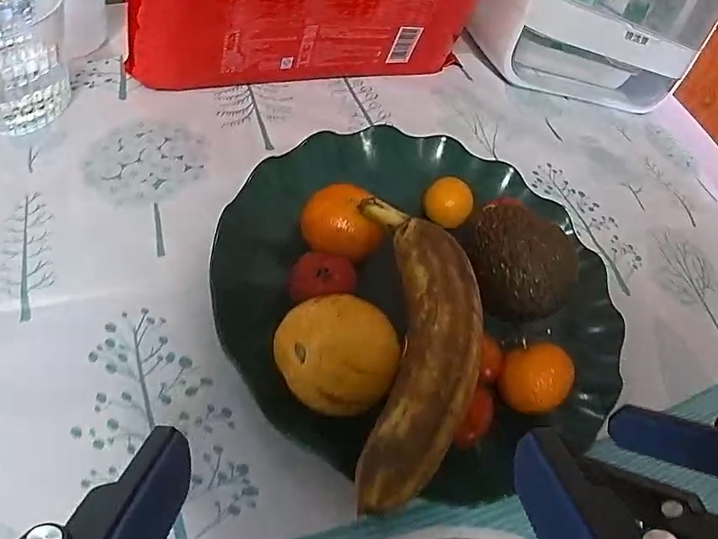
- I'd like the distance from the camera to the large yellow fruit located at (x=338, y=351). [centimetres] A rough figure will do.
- ~21 cm
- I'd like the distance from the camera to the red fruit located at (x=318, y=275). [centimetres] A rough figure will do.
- ~25 cm
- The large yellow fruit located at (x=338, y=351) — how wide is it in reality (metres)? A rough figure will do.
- ~0.05 m
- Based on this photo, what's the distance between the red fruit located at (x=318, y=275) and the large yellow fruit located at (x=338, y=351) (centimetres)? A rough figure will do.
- ~6 cm
